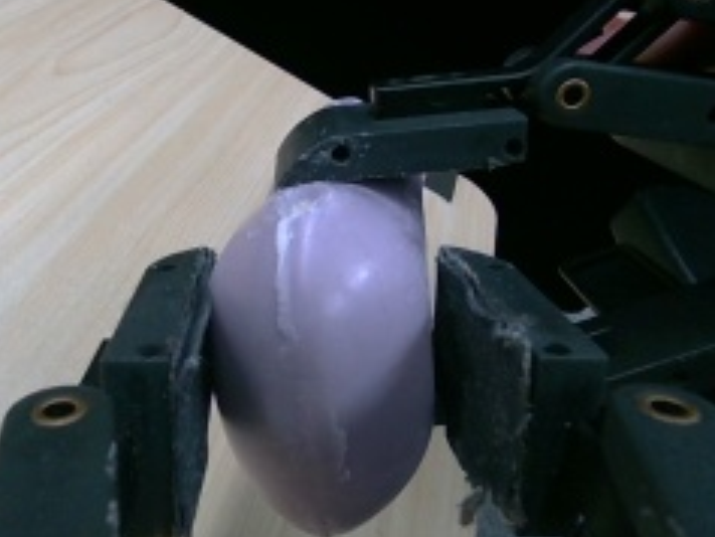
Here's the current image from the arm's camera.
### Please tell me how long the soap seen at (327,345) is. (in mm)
47 mm

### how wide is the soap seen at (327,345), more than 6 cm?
no

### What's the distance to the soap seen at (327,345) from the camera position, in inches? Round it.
3 in

